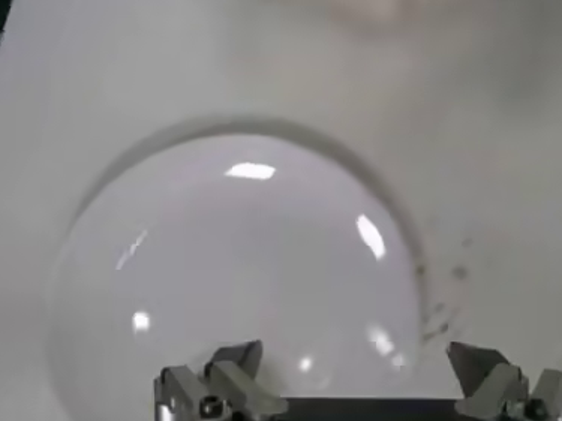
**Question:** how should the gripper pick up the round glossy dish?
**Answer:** gently, by the rim

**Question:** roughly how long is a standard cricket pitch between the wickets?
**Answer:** it's about 20 metres, or 22 yards.

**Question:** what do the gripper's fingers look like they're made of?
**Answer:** they look like grey plastic, maybe with some metal parts.

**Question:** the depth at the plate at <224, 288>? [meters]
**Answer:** 0.439 meters.

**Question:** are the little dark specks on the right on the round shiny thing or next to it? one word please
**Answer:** next

